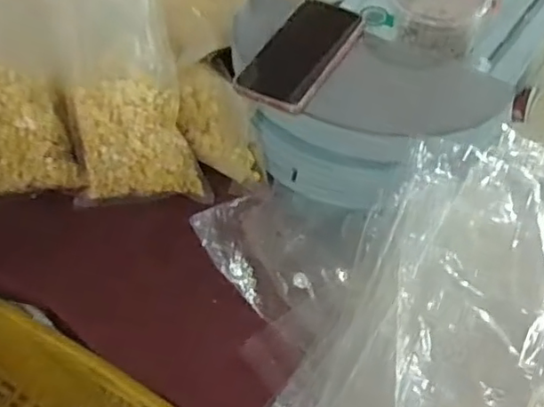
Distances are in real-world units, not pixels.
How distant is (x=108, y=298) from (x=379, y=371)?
1.744 feet

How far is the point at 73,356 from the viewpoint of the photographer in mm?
1098

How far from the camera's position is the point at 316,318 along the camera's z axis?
57.5cm

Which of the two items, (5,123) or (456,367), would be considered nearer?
(456,367)

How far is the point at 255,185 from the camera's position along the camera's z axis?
2.317 ft

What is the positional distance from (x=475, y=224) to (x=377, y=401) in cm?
19.2

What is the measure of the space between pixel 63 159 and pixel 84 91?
80mm

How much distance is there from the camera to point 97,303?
91.8 centimetres

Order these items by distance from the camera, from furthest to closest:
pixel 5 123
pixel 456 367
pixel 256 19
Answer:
pixel 256 19
pixel 5 123
pixel 456 367

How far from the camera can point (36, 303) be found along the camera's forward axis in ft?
2.981

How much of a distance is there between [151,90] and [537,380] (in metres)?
0.477

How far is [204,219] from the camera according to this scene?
24.85 inches

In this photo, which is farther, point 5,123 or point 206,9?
point 206,9

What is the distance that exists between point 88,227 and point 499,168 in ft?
1.866

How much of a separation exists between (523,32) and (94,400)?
984 millimetres

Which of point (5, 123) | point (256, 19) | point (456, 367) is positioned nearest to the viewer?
point (456, 367)

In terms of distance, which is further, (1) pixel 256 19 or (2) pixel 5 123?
(1) pixel 256 19

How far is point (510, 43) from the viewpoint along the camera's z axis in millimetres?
731

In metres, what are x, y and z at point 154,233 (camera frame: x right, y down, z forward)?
(-0.165, 0.050, 0.913)

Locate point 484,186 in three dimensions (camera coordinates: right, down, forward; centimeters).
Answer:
(20.5, -1.7, 55.4)

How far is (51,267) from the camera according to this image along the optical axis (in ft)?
2.891

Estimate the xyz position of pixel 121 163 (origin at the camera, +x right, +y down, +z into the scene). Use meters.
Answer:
(-0.150, -0.035, 0.671)

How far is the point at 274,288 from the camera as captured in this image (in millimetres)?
613
